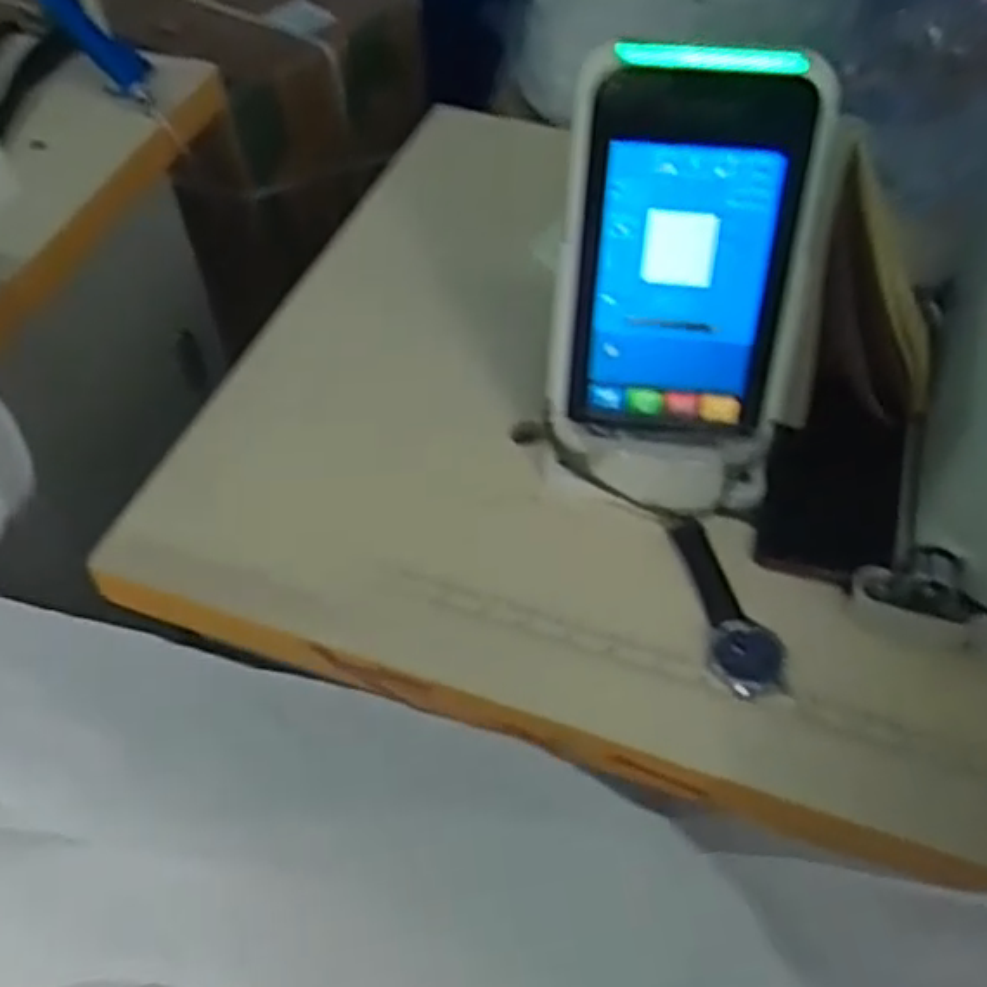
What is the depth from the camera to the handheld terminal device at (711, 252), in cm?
54.5
